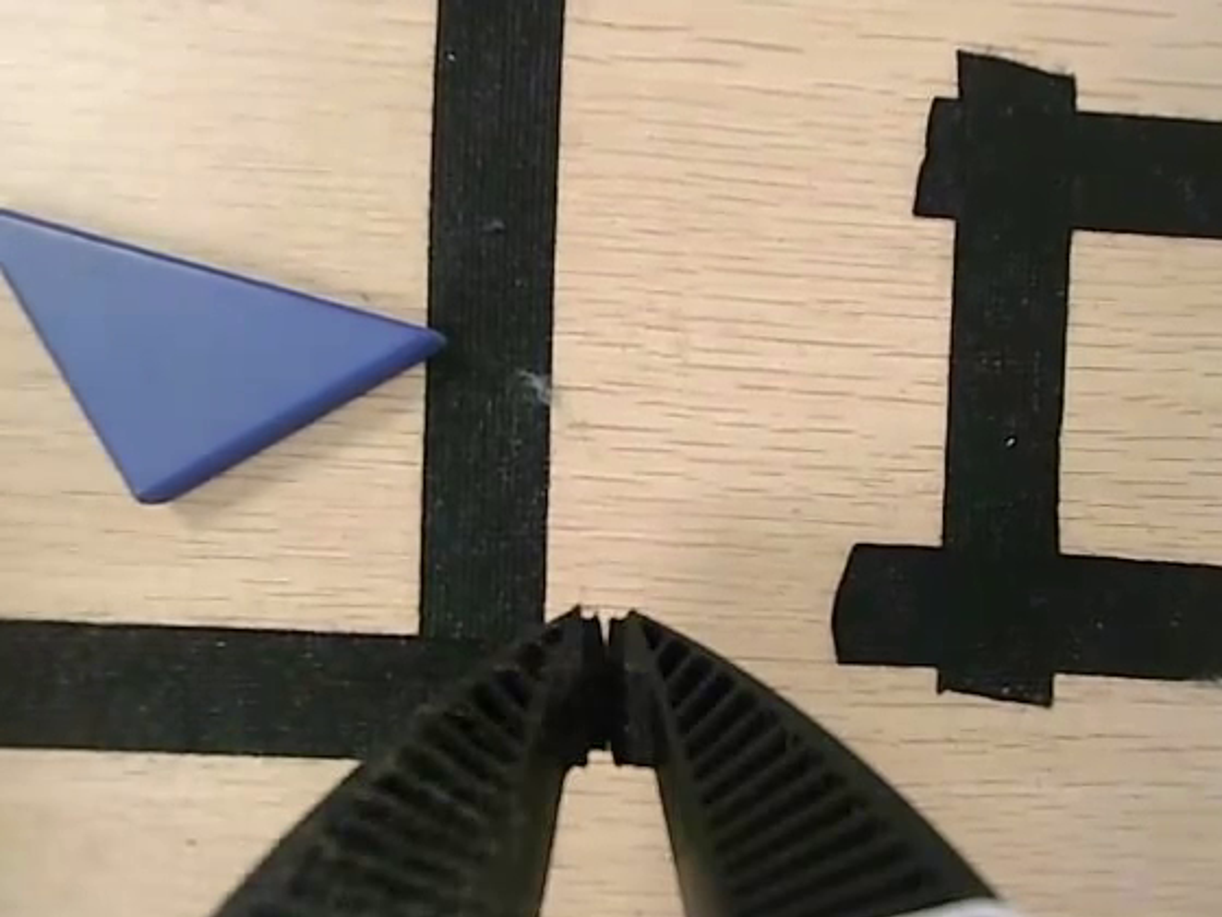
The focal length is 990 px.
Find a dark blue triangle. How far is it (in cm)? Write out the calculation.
Position in the image: (199, 361)
Opposite edges: (159, 502), (223, 271)
Apparent size = sqrt((223 - 159)**2 + (502 - 271)**2) = 240 px
Actual size ~ 3.3 cm
Depth = focal length * actual size / apparent size = 990 * 3.3 / 240 = 13.6 cm
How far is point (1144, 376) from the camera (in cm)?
15.6
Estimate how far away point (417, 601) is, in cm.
14.7
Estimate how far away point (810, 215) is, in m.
0.152
